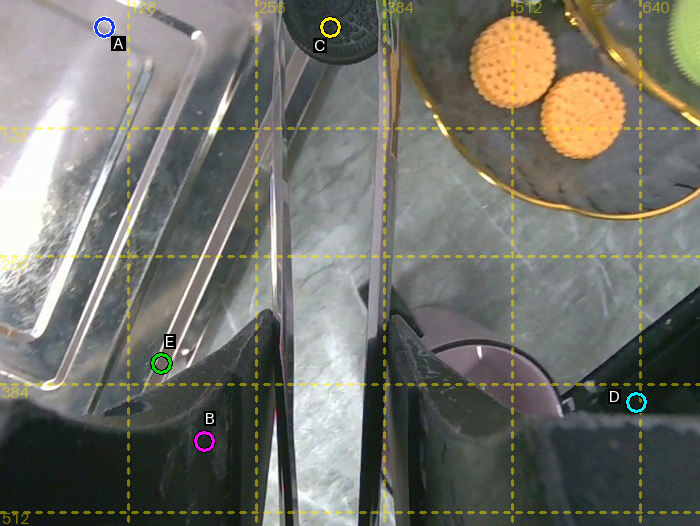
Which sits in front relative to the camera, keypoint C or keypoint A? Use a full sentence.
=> Weighing keypoint C against keypoint A for camera distance, the nearer is keypoint C.
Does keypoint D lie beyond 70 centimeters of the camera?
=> No.
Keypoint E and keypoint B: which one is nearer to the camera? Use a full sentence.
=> Out of keypoint E and keypoint B, closest to the camera is keypoint B.
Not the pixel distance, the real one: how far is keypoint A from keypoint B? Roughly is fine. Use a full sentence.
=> A straight line from keypoint A to keypoint B would be 27 centimeters long.
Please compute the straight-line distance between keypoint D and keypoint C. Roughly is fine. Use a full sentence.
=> Going straight from keypoint D to keypoint C covers 29 centimeters.
